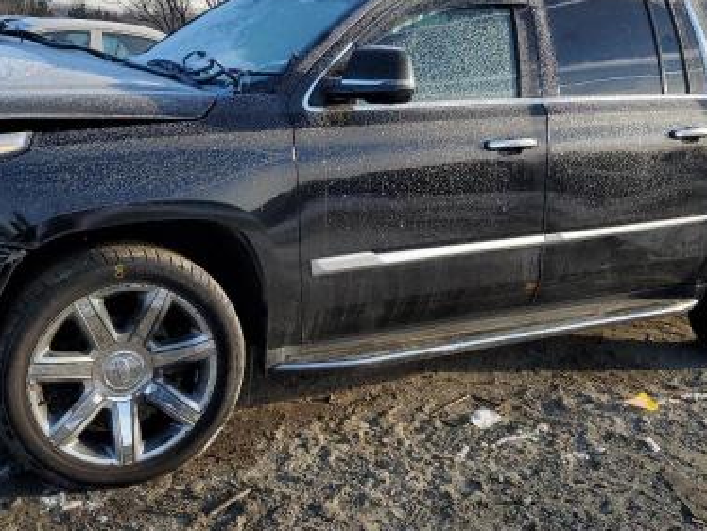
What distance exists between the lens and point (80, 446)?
10.4 feet

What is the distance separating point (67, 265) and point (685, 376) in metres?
3.06

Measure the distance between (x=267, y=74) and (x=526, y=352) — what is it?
215 cm

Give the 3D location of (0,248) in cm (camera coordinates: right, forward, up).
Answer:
(-112, 288, 6)

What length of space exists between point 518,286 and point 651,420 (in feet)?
2.74

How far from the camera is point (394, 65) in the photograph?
323 centimetres

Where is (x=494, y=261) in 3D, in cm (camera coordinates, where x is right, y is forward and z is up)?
(58, 376, 2)

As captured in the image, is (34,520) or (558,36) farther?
(558,36)

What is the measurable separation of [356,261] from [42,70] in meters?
1.34

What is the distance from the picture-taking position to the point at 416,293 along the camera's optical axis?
362 cm

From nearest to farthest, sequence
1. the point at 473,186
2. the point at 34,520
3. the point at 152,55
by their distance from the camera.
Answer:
1. the point at 34,520
2. the point at 473,186
3. the point at 152,55

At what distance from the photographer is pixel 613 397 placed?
4.22m

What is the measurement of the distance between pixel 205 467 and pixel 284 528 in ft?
1.71

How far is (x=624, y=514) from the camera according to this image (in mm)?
3158

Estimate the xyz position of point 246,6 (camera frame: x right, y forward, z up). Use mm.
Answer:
(-517, 4339, 1254)

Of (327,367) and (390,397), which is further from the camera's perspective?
(390,397)

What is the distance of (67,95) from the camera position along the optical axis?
3.02 meters

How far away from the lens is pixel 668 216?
420 centimetres

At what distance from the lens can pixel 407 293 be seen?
3600 mm

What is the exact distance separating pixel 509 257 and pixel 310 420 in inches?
42.3

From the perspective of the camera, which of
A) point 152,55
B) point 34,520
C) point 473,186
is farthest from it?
point 152,55

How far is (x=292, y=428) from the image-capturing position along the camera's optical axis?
377cm

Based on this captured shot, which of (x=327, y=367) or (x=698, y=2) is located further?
(x=698, y=2)
